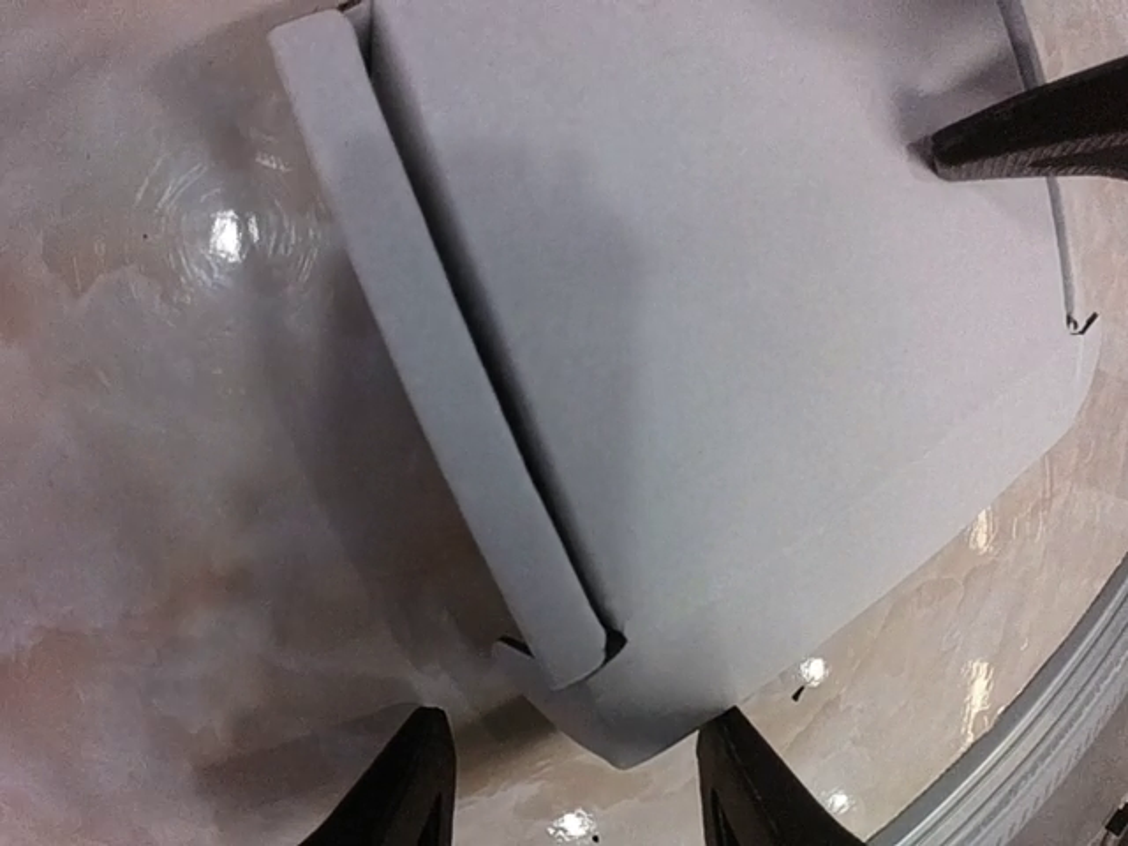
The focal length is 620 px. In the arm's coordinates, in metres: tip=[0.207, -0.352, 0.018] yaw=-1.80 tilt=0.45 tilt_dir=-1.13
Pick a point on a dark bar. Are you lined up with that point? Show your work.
Dark bar: pixel (1040, 131)
Going straight down, the gripper lands at: (573, 732)
Gap right in the picture ≈ 0.048 m
Gap up in the picture ≈ 0.091 m
Picture right, in the arm's axes = (cos(yaw), sin(yaw)) = (cos(-1.80), sin(-1.80)) = (-0.227, -0.974)
Picture up, in the arm's axes = (-sin(yaw), cos(yaw)) = (0.974, -0.227)
Move = gap right × picture right + gap up × picture up = 0.048 × (-0.227, -0.974) + 0.091 × (0.974, -0.227) = (0.078, -0.067) m
Target = tip + move = (0.207, -0.352) + (0.078, -0.067) = (0.285, -0.419) m
Distance to move = √(0.078² + (-0.067)²) = 0.103 m
Lined up (within 0.02 m)? 0.103 ≥ 0.02, so no
